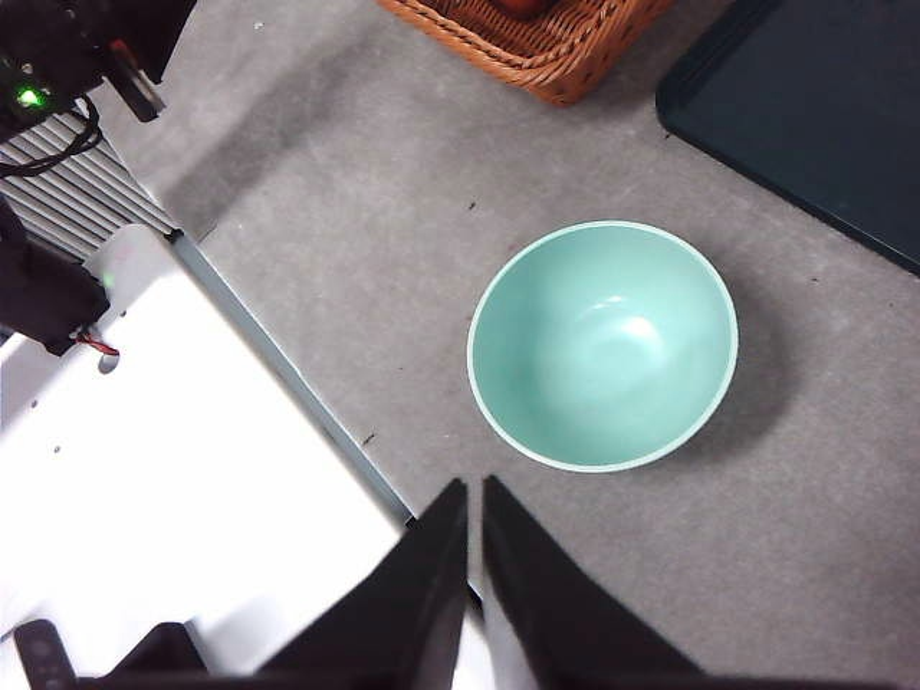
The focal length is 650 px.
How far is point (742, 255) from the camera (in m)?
0.34
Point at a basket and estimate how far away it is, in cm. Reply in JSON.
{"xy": [557, 53], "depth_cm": 34.5}
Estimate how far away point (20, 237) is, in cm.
43.1
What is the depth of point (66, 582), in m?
0.41
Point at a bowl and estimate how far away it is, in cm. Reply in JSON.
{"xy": [601, 345], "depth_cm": 34.3}
